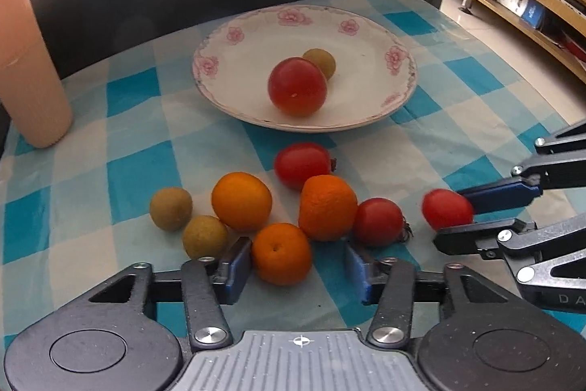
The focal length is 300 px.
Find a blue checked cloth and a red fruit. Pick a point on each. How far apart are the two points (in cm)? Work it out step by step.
Blue checked cloth: pixel (67, 221), depth ≈ 16.7 cm
Red fruit: pixel (296, 83), depth ≈ 19.7 cm
Gap across the image ≈ 19.0 cm
Depth gap = 19.7 - 16.7 = 3.0 cm
Distance = √(gap across the image² + depth gap²) = √(19.0² + 3.0²) = 19.2 cm
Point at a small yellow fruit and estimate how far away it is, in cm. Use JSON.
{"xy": [204, 234], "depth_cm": 15.2}
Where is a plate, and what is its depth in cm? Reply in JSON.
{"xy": [374, 79], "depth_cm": 25.0}
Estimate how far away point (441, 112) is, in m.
0.245
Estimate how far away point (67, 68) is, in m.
0.257
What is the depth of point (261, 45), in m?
0.273
